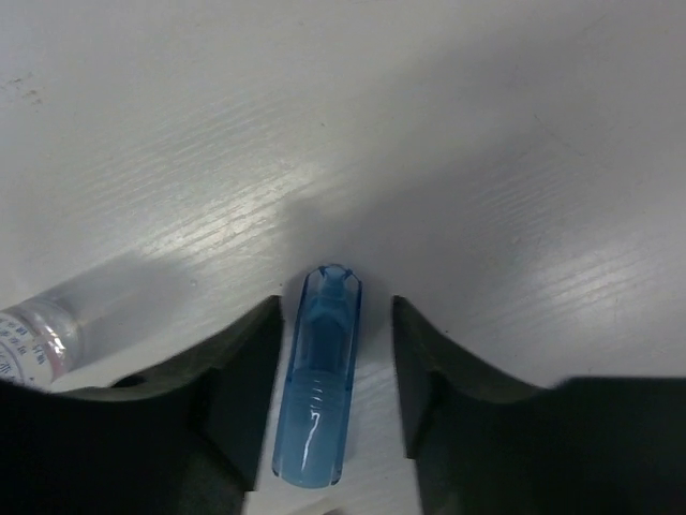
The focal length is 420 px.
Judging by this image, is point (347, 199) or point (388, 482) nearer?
point (347, 199)

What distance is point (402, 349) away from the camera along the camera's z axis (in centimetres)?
12.1

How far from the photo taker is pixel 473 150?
14.3 centimetres

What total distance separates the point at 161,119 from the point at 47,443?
0.13 metres

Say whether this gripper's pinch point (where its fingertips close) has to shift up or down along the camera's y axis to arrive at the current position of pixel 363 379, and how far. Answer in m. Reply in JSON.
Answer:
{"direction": "down", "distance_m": 0.028}

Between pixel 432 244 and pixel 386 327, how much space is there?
0.04m

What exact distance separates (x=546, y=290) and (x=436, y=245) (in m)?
0.04

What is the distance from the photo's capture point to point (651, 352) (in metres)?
0.15

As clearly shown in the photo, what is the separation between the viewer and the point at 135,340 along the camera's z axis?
15.9 centimetres

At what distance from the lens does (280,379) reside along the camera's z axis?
0.523 feet

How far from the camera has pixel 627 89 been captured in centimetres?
13.8

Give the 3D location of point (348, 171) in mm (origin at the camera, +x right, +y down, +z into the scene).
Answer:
(-1, -29, 145)

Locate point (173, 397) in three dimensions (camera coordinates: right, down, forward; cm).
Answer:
(-2.7, 2.2, 6.3)

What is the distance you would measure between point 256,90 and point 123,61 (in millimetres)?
46

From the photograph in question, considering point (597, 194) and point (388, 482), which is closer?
point (597, 194)

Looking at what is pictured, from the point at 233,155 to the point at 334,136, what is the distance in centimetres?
3.6

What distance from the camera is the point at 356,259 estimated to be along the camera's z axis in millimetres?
150

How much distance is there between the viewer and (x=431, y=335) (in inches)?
4.16

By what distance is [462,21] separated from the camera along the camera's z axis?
0.14m

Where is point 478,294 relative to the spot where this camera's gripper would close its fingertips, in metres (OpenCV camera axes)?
(0.051, -0.005, 0.003)

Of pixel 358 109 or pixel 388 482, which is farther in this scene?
pixel 388 482

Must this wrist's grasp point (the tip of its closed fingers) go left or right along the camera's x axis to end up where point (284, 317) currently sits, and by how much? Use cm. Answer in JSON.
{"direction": "left", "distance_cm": 1.9}

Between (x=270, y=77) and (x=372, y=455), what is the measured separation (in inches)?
5.70

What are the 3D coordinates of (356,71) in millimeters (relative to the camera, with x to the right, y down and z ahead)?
(1, -61, 139)

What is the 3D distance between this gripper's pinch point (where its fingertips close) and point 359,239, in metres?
0.03
